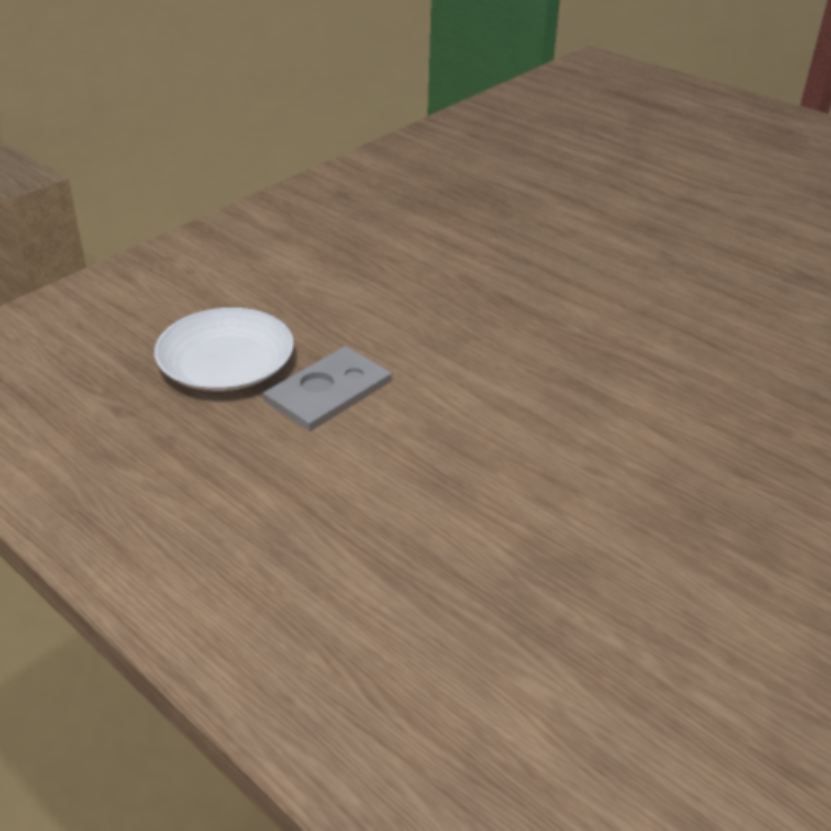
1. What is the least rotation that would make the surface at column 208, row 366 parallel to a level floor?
0°
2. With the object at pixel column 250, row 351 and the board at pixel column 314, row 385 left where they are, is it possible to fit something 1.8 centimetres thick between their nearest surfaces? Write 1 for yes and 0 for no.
0
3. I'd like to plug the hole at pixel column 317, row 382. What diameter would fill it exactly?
2.7 centimetres
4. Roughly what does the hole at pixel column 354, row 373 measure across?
1.5 centimetres
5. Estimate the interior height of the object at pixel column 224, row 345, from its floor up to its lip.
1.6 centimetres
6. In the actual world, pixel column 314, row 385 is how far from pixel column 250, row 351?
7.5 centimetres
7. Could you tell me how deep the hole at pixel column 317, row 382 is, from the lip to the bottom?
0.7 centimetres
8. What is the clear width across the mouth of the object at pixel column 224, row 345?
11.0 centimetres
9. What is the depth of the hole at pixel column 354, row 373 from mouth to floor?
0.4 centimetres
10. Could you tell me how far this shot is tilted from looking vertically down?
51°
